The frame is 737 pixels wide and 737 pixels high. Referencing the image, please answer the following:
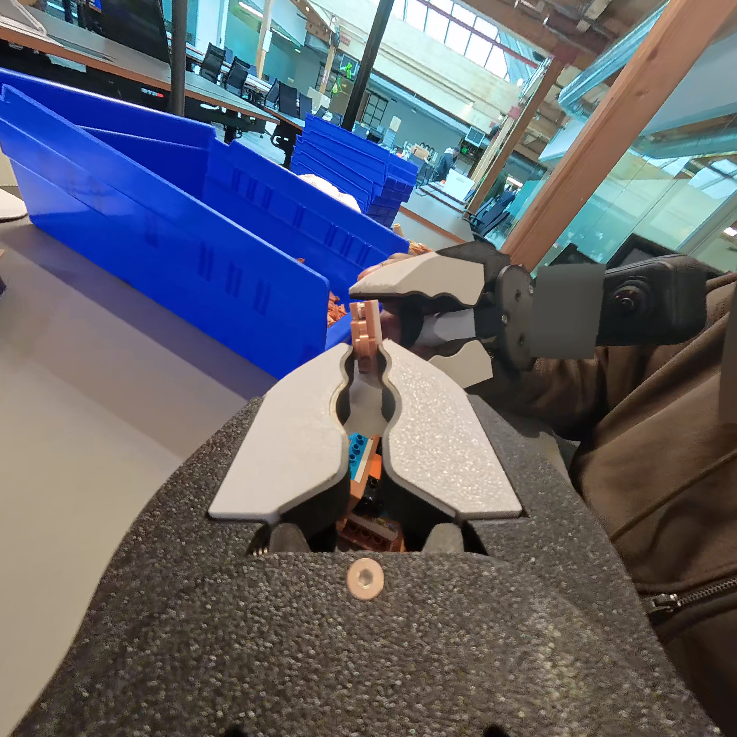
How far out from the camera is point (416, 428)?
83mm

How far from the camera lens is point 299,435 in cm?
8.1

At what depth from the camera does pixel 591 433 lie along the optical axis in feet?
1.134

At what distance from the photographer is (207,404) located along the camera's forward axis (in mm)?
206

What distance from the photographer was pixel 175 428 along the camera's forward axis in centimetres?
18.5

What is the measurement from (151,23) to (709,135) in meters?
5.605

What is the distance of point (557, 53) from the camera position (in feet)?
14.352

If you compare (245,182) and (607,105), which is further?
(607,105)

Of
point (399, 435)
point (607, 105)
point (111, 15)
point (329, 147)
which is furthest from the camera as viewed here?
point (111, 15)

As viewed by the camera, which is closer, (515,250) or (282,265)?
(282,265)

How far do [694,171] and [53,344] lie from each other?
5.073 meters

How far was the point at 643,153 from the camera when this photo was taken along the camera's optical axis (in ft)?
13.618

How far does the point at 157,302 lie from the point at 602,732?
31.3 cm

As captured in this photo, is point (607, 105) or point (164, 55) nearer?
point (607, 105)

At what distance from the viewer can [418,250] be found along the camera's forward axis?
367 mm

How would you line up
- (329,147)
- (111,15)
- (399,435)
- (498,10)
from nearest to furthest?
(399,435) < (329,147) < (111,15) < (498,10)

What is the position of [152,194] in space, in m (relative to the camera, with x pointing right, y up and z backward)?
(-0.138, 0.111, -0.198)

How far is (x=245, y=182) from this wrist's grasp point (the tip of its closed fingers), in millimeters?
357

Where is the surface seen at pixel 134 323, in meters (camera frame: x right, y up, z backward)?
(-0.175, 0.034, -0.231)

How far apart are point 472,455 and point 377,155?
2.989ft

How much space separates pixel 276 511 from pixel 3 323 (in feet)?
0.803

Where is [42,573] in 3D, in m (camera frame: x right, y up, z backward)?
(-0.126, -0.079, -0.120)

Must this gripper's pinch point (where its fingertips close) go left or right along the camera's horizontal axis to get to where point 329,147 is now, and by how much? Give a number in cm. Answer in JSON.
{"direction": "left", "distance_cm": 10.4}

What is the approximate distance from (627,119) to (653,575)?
176.6 centimetres

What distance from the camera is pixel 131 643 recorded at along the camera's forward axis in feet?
0.142

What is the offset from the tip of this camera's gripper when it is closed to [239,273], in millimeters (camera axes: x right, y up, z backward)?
(-84, 53, -61)

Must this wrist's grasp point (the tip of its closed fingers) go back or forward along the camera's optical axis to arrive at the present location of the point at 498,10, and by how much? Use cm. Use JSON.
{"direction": "forward", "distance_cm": 416.6}
